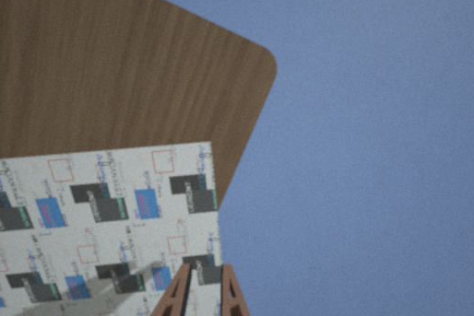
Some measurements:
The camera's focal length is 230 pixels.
Robot, is the sheet of paper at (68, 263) under 50 mm from your finger tips? Return JSON.
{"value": false}
Where is the point at (429, 181) relative to my fingertips, in my own frame? Use mm. Return JSON. Count right and down and forward as positive.
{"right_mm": 161, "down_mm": -26, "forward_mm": 57}
How far forward along the approach axis does the point at (23, 76) sit relative to the gripper's fingertips? Use mm. Return JSON.
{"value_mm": 43}
How far across, left or right, is the point at (23, 76) from the jaws? Use mm. Return JSON. Positive means right.
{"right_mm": -104}
